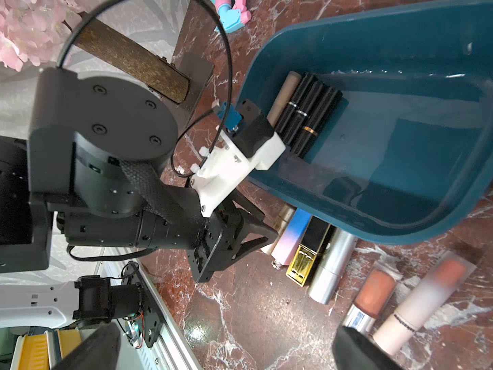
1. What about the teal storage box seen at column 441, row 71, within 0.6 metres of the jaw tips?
yes
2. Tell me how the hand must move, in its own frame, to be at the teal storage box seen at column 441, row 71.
right: 190 millimetres / up: 96 millimetres / forward: 169 millimetres
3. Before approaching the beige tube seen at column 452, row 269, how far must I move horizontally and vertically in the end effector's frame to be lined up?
right: 170 millimetres / down: 29 millimetres
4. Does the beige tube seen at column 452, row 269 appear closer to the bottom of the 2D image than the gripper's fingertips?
no
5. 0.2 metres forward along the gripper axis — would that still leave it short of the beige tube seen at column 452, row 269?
no
